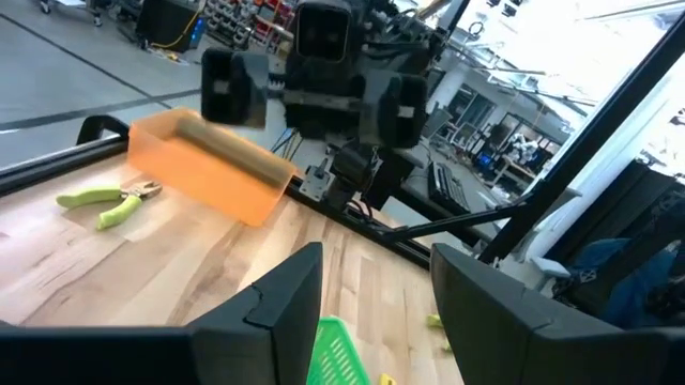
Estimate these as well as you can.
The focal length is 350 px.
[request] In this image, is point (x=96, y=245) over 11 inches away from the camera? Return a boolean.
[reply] True
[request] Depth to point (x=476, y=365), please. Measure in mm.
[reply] 77 millimeters.
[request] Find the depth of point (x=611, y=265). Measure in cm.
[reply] 74.8 centimeters.
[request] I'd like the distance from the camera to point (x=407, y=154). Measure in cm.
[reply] 105.3 centimeters.
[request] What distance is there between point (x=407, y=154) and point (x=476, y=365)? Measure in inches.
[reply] 39.4 inches.
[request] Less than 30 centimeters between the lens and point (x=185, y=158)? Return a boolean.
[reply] False
